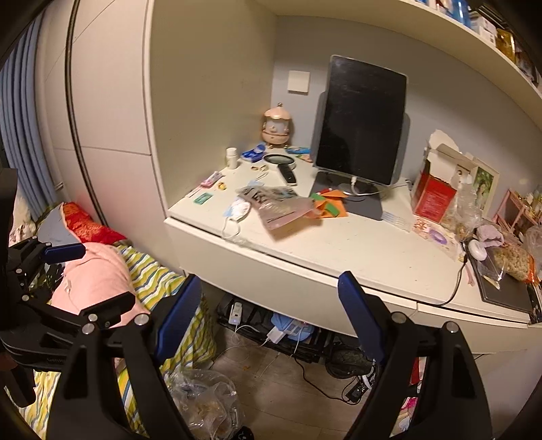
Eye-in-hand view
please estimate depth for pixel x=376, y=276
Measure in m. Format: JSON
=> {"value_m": 0.332}
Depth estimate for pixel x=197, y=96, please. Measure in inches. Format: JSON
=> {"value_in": 15.7}
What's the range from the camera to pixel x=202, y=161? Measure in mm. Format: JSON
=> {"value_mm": 511}
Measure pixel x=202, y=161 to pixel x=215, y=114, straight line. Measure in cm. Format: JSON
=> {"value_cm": 13.3}
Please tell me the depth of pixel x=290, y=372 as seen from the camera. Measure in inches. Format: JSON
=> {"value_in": 31.2}
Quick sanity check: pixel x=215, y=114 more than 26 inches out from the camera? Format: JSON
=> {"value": false}
